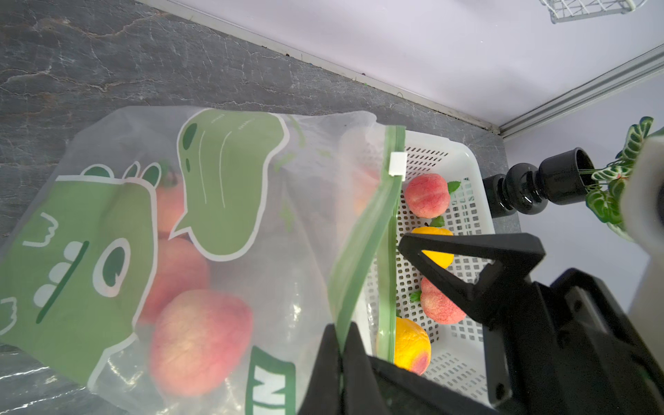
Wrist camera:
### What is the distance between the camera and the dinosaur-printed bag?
21.6 cm

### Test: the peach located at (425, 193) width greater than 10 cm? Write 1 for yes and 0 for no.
0

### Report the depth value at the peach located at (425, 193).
37.8 cm

